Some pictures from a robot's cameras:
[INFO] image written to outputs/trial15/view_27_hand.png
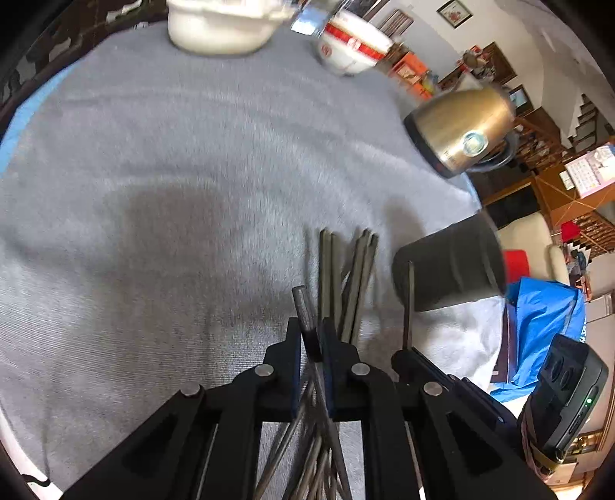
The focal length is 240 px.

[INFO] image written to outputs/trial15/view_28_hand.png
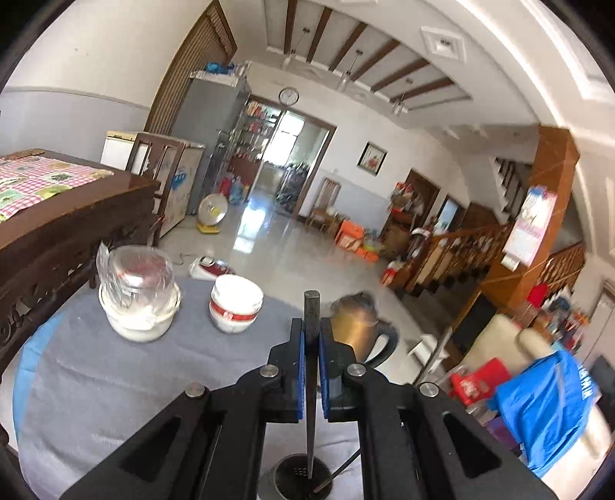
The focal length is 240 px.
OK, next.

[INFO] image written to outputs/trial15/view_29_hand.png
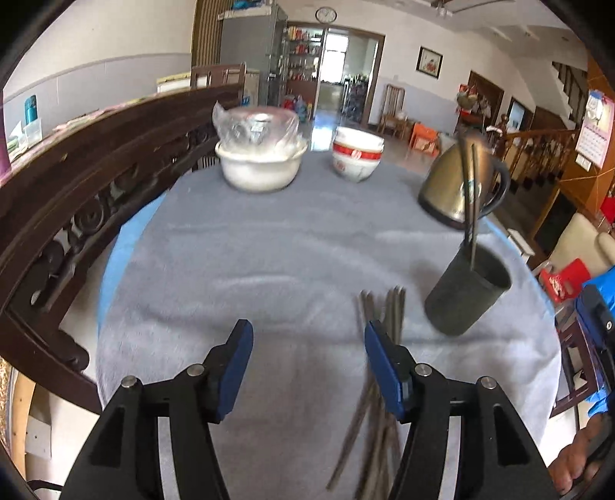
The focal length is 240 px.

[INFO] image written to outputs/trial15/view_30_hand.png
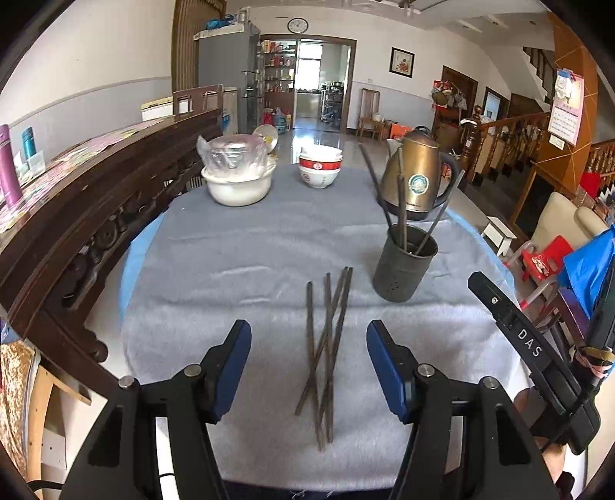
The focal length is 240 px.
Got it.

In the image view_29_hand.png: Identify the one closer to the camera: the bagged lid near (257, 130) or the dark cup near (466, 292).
The dark cup

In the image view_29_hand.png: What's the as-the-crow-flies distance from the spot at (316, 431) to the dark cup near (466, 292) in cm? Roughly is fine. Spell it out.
Twenty-one centimetres

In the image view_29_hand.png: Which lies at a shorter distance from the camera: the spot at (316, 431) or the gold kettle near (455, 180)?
The spot at (316, 431)

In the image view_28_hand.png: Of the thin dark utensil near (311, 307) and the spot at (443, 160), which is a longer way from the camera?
The spot at (443, 160)

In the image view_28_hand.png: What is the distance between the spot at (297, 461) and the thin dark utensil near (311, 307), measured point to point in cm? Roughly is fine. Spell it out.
Twenty-seven centimetres

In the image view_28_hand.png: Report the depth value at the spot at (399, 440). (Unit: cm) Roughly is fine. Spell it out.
Five centimetres

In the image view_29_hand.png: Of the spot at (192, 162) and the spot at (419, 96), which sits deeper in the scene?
The spot at (419, 96)

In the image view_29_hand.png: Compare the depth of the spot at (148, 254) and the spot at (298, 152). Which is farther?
The spot at (298, 152)

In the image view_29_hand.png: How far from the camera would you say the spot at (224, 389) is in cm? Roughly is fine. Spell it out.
Seven centimetres

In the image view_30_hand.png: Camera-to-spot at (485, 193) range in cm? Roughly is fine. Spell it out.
Two hundred twenty-four centimetres

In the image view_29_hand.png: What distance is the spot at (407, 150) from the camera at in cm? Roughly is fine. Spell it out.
Three hundred twenty-two centimetres

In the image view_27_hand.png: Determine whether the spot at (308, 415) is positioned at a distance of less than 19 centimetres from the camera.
Yes

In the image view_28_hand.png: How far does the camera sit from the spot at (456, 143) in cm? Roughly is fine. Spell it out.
Three hundred sixty-nine centimetres

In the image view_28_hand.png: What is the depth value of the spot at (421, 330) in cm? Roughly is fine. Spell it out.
Two hundred forty-one centimetres

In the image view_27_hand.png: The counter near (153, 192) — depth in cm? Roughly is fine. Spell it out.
Fourteen centimetres

